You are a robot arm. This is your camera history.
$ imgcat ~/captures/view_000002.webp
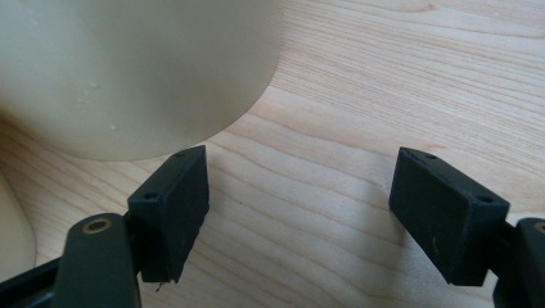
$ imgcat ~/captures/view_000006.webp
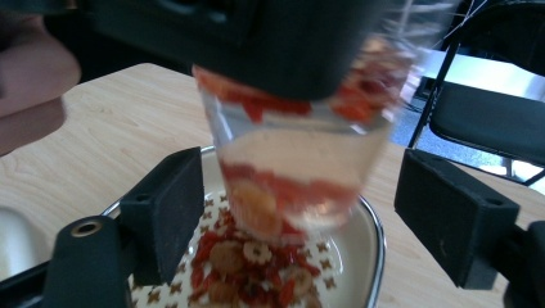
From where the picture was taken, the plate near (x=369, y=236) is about 149 mm away.
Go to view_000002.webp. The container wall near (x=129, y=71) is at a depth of 79 mm.
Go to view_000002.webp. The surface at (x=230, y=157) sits 116 mm from the camera.
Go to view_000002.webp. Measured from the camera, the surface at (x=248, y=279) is 94 mm away.
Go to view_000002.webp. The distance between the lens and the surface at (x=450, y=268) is 66 mm.
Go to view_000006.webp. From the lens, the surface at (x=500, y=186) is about 363 mm away.
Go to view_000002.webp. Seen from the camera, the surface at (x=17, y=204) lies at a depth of 105 mm.
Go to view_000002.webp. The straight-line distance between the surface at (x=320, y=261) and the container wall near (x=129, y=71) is 85 mm.
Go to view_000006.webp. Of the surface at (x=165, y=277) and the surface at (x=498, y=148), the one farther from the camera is the surface at (x=498, y=148).
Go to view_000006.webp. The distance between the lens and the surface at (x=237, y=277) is 139 mm.
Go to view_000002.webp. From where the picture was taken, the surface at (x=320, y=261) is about 96 mm away.
